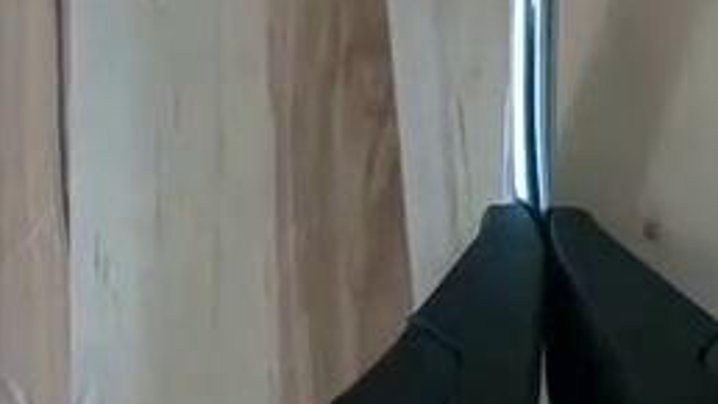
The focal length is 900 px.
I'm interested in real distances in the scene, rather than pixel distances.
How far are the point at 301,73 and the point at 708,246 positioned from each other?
5.6 centimetres

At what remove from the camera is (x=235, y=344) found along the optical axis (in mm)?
118

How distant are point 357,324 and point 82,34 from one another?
0.180ft

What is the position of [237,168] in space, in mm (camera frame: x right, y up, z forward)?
(-15, 5, 120)

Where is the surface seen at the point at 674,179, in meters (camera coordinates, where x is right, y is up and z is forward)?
(0.039, 0.003, 0.109)

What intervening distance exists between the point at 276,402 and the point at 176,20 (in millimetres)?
52

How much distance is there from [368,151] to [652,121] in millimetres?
36

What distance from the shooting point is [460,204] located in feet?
0.374

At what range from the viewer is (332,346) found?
4.53 inches

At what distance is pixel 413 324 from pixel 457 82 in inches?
1.89

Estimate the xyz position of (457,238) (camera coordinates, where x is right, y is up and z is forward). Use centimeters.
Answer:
(1.3, -0.4, 11.4)

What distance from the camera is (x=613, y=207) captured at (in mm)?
110

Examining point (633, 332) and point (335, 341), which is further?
point (335, 341)

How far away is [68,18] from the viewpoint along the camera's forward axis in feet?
0.418

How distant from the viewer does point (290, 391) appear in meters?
0.115

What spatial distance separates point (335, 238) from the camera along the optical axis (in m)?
0.117

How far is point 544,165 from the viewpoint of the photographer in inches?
4.28

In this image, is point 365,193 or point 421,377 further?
point 365,193

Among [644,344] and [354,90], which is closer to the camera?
[644,344]

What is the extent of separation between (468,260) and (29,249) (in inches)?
2.50

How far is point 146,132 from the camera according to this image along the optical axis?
123 mm
